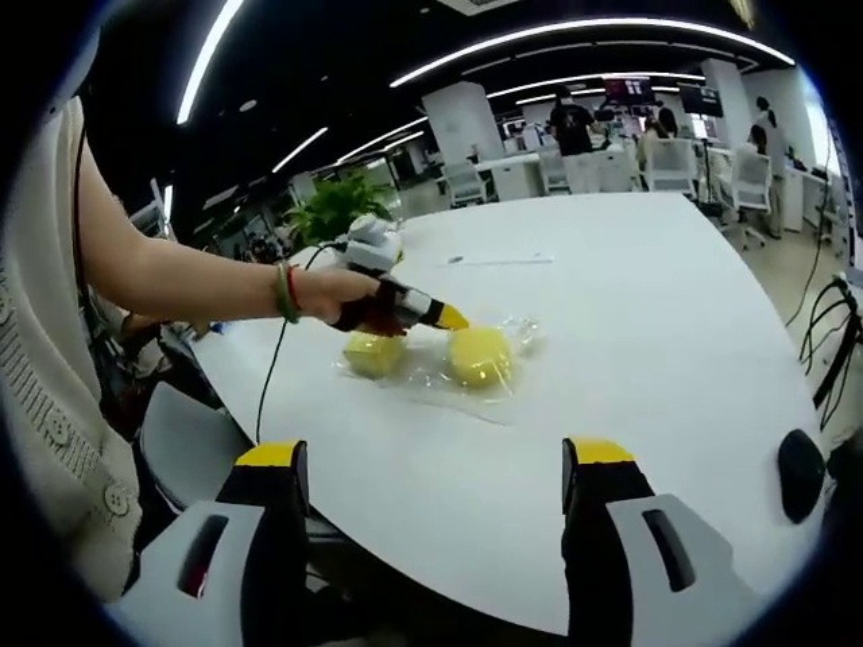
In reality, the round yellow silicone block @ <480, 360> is 3 in wide.
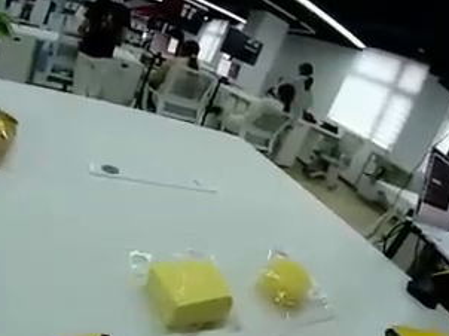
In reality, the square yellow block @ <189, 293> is 4 in wide.
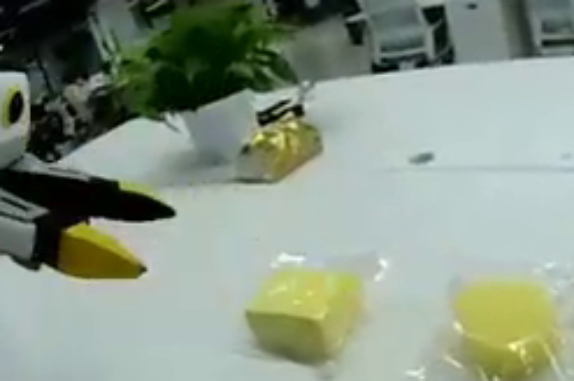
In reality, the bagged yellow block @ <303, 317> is 4 in wide.
